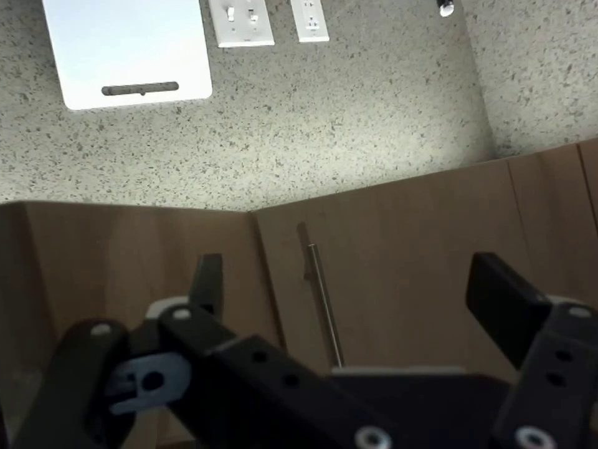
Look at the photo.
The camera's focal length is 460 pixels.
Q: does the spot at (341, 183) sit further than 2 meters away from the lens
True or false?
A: false
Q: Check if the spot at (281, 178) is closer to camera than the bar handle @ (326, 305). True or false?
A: false
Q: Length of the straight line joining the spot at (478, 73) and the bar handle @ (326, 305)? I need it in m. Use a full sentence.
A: The bar handle @ (326, 305) lies at a distance from the spot at (478, 73) of about 0.839 meters.
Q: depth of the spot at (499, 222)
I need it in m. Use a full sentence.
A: The spot at (499, 222) lies at roughly 0.674 meters from the camera.
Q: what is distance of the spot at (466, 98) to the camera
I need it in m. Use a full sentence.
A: The distance between the lens and the spot at (466, 98) is 1.095 meters.
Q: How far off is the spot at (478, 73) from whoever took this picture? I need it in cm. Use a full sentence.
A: The spot at (478, 73) is at a depth of 112.2 centimeters.
